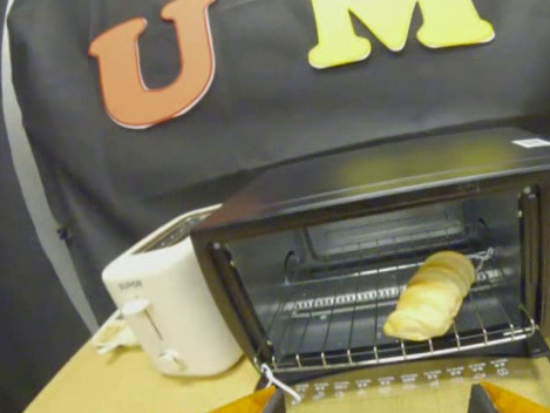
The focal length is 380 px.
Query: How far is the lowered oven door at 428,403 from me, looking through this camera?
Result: 24 cm, roughly.
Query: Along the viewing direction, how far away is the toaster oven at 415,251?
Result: Close to 42 cm.
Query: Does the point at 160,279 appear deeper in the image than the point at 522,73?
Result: No
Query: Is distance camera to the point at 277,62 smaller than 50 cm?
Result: No
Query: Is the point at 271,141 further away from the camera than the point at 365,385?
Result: Yes
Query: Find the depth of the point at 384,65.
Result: Estimated at 62 cm.
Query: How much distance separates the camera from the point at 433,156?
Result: It's about 31 cm away.
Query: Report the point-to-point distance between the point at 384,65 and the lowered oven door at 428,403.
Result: ~60 cm
